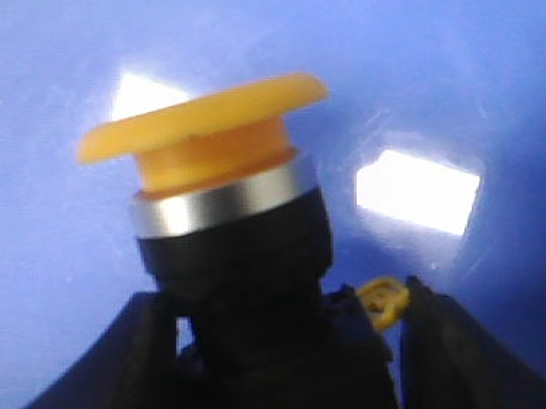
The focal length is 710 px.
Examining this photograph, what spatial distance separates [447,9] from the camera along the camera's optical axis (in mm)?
154

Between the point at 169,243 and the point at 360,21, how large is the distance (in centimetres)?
7.4

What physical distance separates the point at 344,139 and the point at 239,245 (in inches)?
2.31

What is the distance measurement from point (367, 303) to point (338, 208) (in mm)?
36

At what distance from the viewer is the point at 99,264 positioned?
162 mm

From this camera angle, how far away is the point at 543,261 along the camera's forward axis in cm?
15.6

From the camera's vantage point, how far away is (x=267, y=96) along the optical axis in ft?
0.350

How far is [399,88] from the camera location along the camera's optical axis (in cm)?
15.6

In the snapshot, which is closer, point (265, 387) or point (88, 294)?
point (265, 387)

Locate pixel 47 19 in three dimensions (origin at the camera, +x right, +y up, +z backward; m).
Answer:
(-0.050, 0.041, -0.159)

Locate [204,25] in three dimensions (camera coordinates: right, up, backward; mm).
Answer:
(-15, 40, -157)

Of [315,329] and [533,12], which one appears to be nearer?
[315,329]

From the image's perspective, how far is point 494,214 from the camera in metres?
0.156

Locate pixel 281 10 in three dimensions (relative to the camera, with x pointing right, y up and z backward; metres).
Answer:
(0.002, 0.043, -0.156)

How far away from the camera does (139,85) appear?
0.159 m

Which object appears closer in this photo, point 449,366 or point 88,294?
point 449,366

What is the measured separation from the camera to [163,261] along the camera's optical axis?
0.110 meters

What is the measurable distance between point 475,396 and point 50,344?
0.105 m

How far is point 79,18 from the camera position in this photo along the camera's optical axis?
158mm

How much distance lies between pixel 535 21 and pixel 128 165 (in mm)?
95
